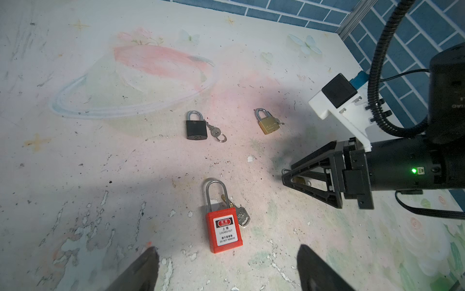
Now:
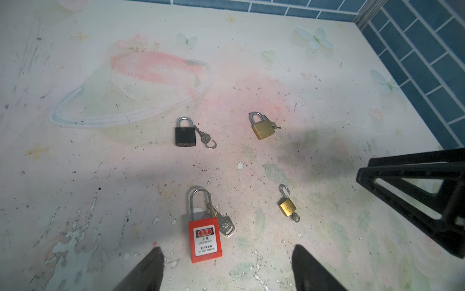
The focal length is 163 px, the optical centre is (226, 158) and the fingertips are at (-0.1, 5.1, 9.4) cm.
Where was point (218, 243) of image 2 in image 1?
[238, 233]
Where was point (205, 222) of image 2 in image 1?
[224, 212]
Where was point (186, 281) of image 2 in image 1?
[207, 273]
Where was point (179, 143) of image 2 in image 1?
[191, 136]
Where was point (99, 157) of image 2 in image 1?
[107, 149]
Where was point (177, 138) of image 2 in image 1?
[189, 131]
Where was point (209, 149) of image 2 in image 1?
[220, 143]
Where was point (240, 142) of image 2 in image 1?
[248, 137]
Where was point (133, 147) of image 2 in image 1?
[143, 139]
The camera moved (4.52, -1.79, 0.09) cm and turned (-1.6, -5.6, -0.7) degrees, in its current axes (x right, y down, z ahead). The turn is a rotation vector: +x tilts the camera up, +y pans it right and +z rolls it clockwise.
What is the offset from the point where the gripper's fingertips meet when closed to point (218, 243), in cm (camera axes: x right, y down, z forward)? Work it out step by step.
In image 1: (238, 233)
Lens distortion: small
Corrected for the turn = (238, 233) rotated by (1.6, 5.6, 0.7) degrees = (253, 229)
Disparity in x = 253 - 218 = 35 px
Pixels from centre = 253 - 226 = 27 px
Depth = (focal length * move right - pixels from centre * move ahead) / disparity = (163 * 4.52 - 27 * 0.09) / 35 = (736.76 - 2.43) / 35 = 734.33 / 35 = 21.0 cm
Right of the camera ≈ -1.0 cm
Down from the camera ≈ 10.2 cm
From the fingertips = (right, down, depth) - fingertips = (-1.0, 10.2, 21.0) - (-0.1, 5.1, 9.4) = (-0.9, 5.1, 11.6) cm
If I closed now, would that point be between the fingertips? no
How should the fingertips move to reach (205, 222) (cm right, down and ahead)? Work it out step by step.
In image 1: (224, 212)
Lens distortion: small
Corrected for the turn = (224, 212) rotated by (1.6, 5.6, 0.7) degrees = (239, 207)
Disparity in x = 239 - 205 = 34 px
Pixels from centre = 239 - 226 = 13 px
Depth = (focal length * move right - pixels from centre * move ahead) / disparity = (163 * 4.52 - 13 * 0.09) / 34 = (736.76 - 1.17) / 34 = 735.59 / 34 = 21.6 cm
Right of the camera ≈ -2.8 cm
Down from the camera ≈ 7.8 cm
From the fingertips = (right, down, depth) - fingertips = (-2.8, 7.8, 21.6) - (-0.1, 5.1, 9.4) = (-2.7, 2.7, 12.2) cm
If I closed now, would that point be between the fingertips? no
